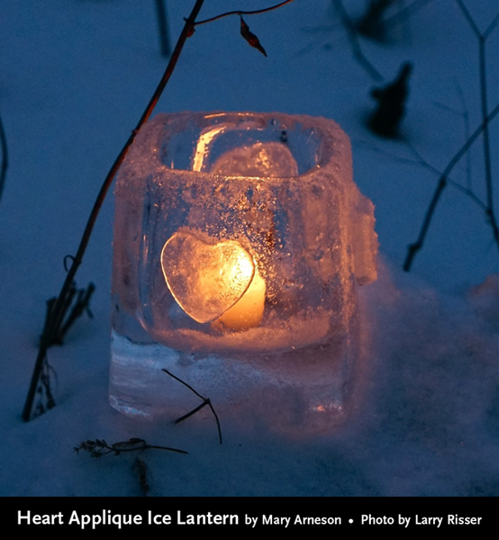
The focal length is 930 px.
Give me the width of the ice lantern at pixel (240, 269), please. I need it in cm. 20.4
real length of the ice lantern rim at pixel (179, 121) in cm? 17.6
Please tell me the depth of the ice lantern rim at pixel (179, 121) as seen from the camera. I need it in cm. 78.2
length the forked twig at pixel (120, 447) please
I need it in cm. 8.7
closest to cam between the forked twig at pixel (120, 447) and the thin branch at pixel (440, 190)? forked twig
